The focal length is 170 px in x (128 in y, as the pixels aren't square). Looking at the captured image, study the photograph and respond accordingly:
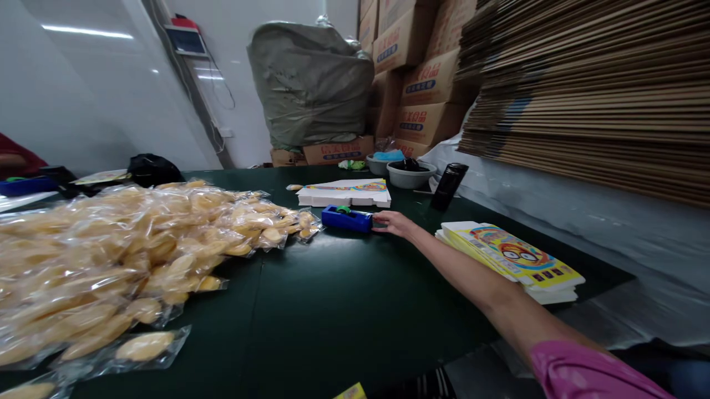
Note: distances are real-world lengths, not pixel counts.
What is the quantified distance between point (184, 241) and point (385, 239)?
459 millimetres

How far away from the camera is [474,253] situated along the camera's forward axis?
37.2 cm

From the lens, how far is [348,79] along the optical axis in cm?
84.6

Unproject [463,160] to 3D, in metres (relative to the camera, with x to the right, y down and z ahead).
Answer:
(0.463, -0.216, 0.728)

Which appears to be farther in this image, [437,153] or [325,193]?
[437,153]

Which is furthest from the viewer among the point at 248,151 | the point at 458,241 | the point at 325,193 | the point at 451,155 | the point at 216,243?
the point at 248,151

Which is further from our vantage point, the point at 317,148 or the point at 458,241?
the point at 317,148

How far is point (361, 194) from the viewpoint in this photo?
0.659 meters

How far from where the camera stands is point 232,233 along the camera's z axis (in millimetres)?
399

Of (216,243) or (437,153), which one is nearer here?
(216,243)

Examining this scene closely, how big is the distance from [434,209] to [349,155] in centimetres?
75.3

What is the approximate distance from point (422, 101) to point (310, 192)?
2.647ft

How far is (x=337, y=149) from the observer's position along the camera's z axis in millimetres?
1149

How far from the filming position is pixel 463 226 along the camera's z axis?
45.7 centimetres

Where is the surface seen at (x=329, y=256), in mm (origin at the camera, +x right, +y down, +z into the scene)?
(-57, 183, 424)

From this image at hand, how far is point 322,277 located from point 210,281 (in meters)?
0.212

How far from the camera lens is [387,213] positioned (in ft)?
1.485

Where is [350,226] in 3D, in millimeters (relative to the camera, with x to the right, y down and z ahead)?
(-7, 102, 499)

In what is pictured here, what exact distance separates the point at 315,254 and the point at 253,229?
185 mm

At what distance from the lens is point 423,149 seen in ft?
2.989

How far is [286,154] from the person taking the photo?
145.4 cm

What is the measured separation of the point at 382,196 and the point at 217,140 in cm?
187.6

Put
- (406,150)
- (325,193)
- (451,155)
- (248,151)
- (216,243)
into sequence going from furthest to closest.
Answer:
(248,151), (406,150), (451,155), (325,193), (216,243)
